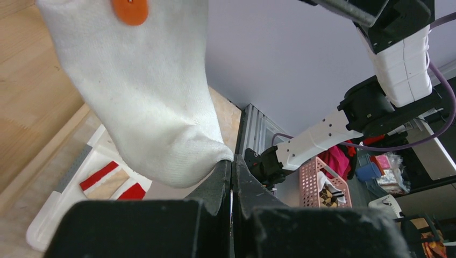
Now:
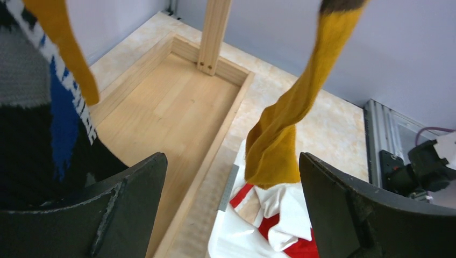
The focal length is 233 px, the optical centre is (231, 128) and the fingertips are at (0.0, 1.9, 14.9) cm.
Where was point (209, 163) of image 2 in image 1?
[61, 141]
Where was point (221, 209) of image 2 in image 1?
[57, 190]
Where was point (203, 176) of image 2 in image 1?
[51, 153]
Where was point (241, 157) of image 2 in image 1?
[98, 137]
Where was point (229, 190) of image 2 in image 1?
[74, 170]
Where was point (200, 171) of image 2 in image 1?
[47, 147]
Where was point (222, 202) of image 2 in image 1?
[61, 182]
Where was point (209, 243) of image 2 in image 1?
[30, 227]
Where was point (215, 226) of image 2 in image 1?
[45, 207]
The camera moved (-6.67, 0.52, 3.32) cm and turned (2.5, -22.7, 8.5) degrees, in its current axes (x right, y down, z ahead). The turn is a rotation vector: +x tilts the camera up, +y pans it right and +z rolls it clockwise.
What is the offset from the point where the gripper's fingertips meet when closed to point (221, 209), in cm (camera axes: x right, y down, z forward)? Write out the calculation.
Match in image 1: (57, 190)
Lens distortion: small
Corrected for the turn = (57, 190) rotated by (-2.5, 22.7, -8.5) degrees = (180, 205)
Disparity in x = 180 − 221 = -41 px
Pixels from centre = 180 − 231 = -51 px
Depth = (focal length × move right − pixels from centre × move ahead) / disparity = (233 × (-6.67) − (-51) × 3.32) / (-41) = (-1554.11 − (-169.32)) / (-41) = -1384.79 / (-41) = 33.8 cm
Right of the camera = (x − centre x) × depth / focal length = (221 − 231) × 33.8 / 233 = -1.5 cm
Down from the camera = (y − centre y) × depth / focal length = (209 − 128) × 33.8 / 233 = 11.8 cm
From the fingertips = (right, down, depth) − fingertips = (-1.5, 11.8, 33.8) − (0.0, 1.9, 14.9) = (-1.5, 9.9, 18.9) cm
Between the fingers? no
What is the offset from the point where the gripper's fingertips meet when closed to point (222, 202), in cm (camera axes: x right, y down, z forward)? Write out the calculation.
Match in image 1: (61, 182)
Lens distortion: small
Corrected for the turn = (61, 182) rotated by (-2.5, 22.7, -8.5) degrees = (182, 198)
Disparity in x = 182 − 222 = -40 px
Pixels from centre = 182 − 231 = -49 px
Depth = (focal length × move right − pixels from centre × move ahead) / disparity = (233 × (-6.67) − (-49) × 3.32) / (-40) = (-1554.11 − (-162.68)) / (-40) = -1391.43 / (-40) = 34.8 cm
Right of the camera = (x − centre x) × depth / focal length = (222 − 231) × 34.8 / 233 = -1.3 cm
Down from the camera = (y − centre y) × depth / focal length = (202 − 128) × 34.8 / 233 = 11.1 cm
From the fingertips = (right, down, depth) − fingertips = (-1.3, 11.1, 34.8) − (0.0, 1.9, 14.9) = (-1.3, 9.2, 19.9) cm
Between the fingers? no
